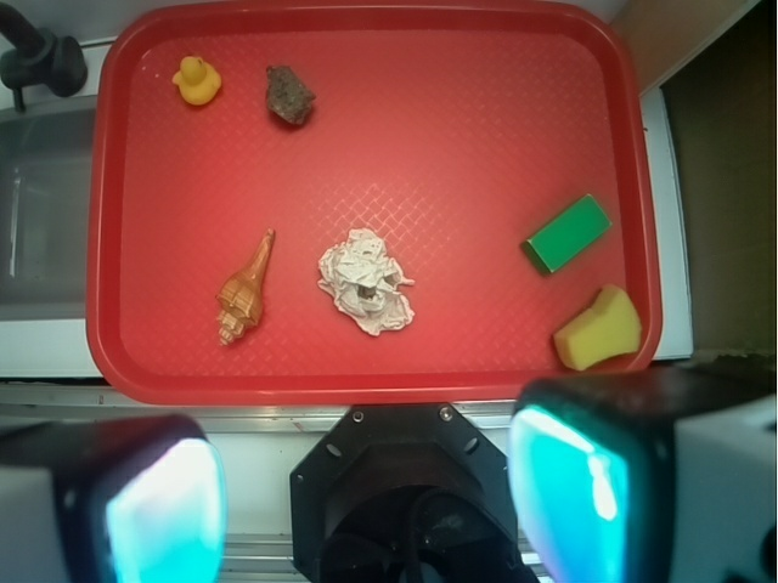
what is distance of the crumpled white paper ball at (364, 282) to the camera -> 27.8cm
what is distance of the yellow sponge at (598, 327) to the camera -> 27.0cm
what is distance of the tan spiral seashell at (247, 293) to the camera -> 27.3cm
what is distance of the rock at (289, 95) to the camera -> 28.5cm
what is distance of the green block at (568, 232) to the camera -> 28.2cm
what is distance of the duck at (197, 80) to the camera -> 28.5cm
